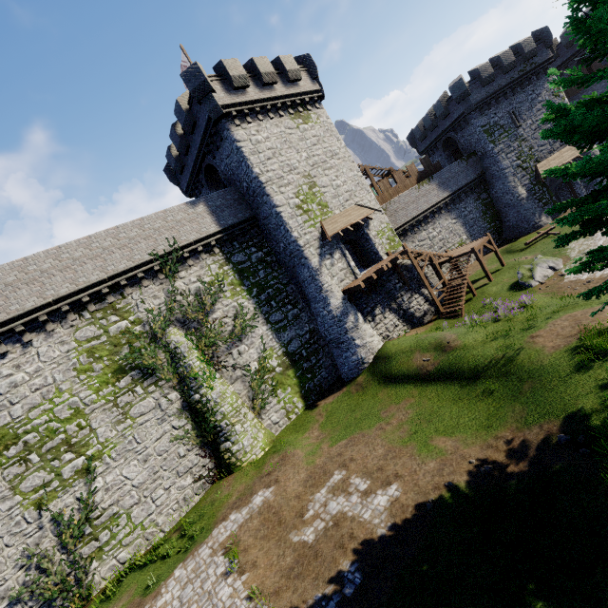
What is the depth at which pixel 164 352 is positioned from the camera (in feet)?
58.3

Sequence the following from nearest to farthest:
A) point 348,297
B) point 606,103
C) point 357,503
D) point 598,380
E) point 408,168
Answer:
point 606,103 → point 598,380 → point 357,503 → point 348,297 → point 408,168

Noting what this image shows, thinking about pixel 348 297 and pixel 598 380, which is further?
pixel 348 297

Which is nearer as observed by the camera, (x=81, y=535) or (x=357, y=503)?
(x=357, y=503)

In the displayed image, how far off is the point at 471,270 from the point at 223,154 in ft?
81.7

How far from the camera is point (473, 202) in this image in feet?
108

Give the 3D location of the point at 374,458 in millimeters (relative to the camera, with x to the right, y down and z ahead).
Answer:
(3143, 6855, 13500)

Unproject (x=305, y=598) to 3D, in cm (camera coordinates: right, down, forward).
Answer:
(4, 880, 910)

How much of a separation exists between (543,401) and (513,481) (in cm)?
324

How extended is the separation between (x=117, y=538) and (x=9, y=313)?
12180 mm

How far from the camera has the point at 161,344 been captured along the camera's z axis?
58.4 ft

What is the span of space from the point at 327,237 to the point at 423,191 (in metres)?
15.3

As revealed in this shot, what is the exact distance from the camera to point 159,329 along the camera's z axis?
17.8 metres

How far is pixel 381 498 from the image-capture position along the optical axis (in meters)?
11.2

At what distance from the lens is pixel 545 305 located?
664 inches

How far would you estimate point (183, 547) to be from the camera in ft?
46.3

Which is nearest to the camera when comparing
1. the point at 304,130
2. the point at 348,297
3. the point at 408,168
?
the point at 348,297

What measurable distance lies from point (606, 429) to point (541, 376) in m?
3.66

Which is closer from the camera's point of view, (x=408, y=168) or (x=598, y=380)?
(x=598, y=380)

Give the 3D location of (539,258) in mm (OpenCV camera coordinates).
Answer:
(17004, -3263, 21984)

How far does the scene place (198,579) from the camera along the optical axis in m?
11.7

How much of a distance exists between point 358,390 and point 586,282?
14559mm

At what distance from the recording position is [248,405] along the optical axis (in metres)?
19.8
